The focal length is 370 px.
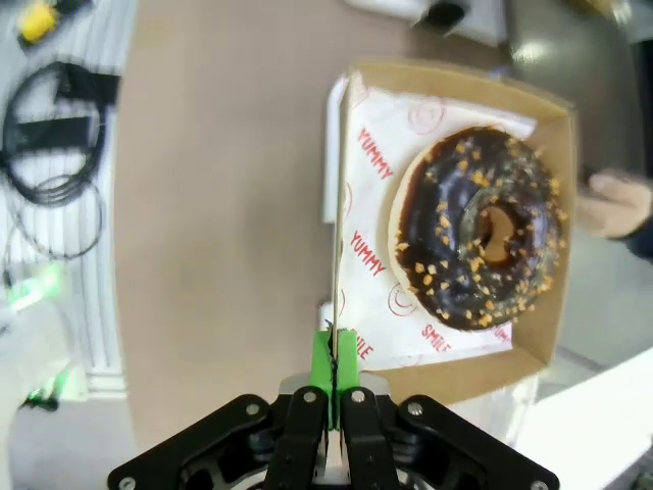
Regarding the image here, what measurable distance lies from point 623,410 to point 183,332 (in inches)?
50.40

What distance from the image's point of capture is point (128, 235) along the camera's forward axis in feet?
1.28

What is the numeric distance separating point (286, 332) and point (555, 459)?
839mm

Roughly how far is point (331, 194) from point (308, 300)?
13.6 cm

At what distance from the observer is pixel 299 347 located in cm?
46.6

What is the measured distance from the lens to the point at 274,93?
1.357ft

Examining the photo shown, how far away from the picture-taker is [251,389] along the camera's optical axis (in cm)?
45.7

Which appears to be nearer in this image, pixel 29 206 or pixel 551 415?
pixel 29 206

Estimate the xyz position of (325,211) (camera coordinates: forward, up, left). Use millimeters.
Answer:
(427, 48, 1)

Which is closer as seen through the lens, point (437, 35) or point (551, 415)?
point (437, 35)

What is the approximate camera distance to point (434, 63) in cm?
46.4

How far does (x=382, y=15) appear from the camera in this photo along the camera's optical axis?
1.424 feet

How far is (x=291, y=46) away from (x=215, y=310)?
0.34 meters

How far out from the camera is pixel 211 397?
1.455ft

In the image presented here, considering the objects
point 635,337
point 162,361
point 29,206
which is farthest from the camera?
point 635,337

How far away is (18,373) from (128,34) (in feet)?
1.74

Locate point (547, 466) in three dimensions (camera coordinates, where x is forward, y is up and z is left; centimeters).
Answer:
(72.2, -55.2, -57.2)

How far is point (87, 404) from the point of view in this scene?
3.630ft

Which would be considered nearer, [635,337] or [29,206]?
[29,206]

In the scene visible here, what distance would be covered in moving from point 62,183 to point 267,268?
0.37 metres

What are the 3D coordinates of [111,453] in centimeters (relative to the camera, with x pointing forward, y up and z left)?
(115.3, -80.9, 86.9)

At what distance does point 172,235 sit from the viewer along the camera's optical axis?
40.5 centimetres

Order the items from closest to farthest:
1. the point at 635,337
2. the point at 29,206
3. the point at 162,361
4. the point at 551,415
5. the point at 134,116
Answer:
1. the point at 134,116
2. the point at 162,361
3. the point at 29,206
4. the point at 551,415
5. the point at 635,337
